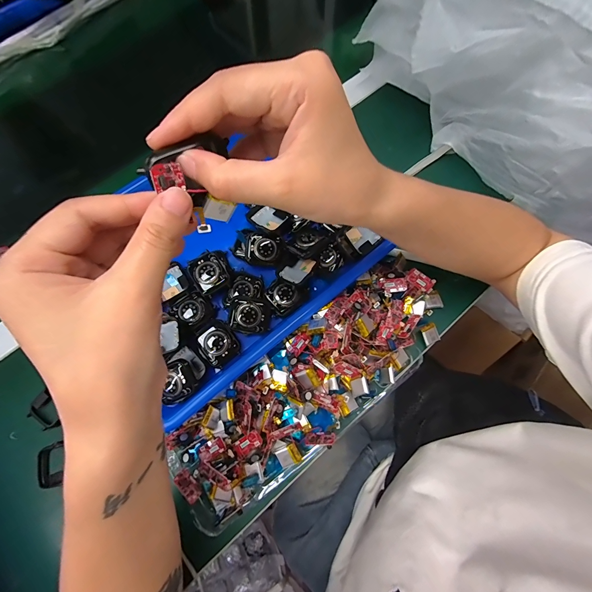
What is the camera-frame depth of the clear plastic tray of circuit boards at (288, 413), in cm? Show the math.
Opposite edges: (181, 496), (436, 283)
Real size parallel to the image plane ≈ 32.6 cm
Size in the image = √((436 - 181)² + (496 - 283)²) = 332 px
Focal length ≈ 300 px
Distance from the camera = focal length · real size / size in the image = 300 · 32.6 / 332 = 29.5 cm
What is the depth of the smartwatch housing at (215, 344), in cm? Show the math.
Opposite edges: (203, 327), (231, 360)
Real size parallel to the image plane ≈ 4.4 cm
Size in the image = √((231 - 203)² + (360 - 327)²) = 43 px
Distance from the camera = focal length · real size / size in the image = 300 · 4.4 / 43 = 30.7 cm
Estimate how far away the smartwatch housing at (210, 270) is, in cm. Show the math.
Opposite edges: (192, 279), (228, 261)
Real size parallel to the image plane ≈ 4.3 cm
Size in the image = √((228 - 192)² + (279 - 261)²) = 40 px
Distance from the camera = focal length · real size / size in the image = 300 · 4.3 / 40 = 32.2 cm
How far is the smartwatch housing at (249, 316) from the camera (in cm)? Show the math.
Opposite edges: (228, 315), (271, 315)
Real size parallel to the image plane ≈ 4.3 cm
Size in the image = 271 - 228 = 43 px
Distance from the camera = focal length · real size / size in the image = 300 · 4.3 / 43 = 30.0 cm
